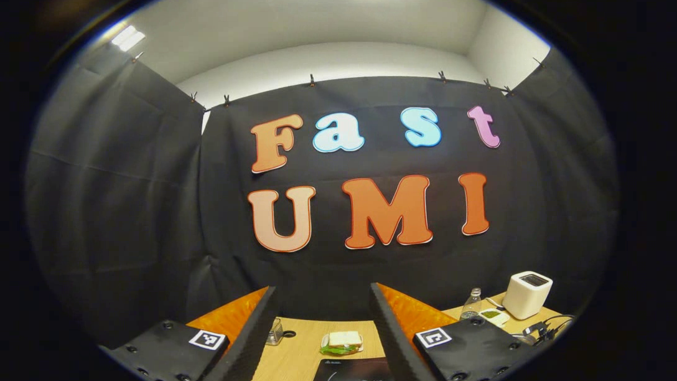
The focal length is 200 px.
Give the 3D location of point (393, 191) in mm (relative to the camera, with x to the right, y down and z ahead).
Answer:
(217, 3, 753)

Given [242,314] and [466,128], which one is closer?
[242,314]

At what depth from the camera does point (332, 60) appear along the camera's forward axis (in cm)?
172.0

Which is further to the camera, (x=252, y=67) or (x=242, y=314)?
(x=252, y=67)

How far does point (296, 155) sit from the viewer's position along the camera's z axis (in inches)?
32.55

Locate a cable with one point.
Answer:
(545, 328)

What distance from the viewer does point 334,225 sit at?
0.75 metres

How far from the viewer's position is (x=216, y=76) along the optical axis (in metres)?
1.72

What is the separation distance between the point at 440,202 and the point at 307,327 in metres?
0.76

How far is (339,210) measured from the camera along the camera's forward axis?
0.76 meters

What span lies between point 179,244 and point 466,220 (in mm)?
1207

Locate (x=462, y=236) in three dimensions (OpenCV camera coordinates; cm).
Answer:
(51.9, 20.9, 68.2)

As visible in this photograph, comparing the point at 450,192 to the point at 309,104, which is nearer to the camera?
the point at 450,192

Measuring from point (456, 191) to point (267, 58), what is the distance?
2.47 m

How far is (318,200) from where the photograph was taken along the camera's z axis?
0.77 m

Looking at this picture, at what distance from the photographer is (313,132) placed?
2.774 feet

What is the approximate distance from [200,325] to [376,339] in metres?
0.67

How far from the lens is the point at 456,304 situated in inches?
23.96
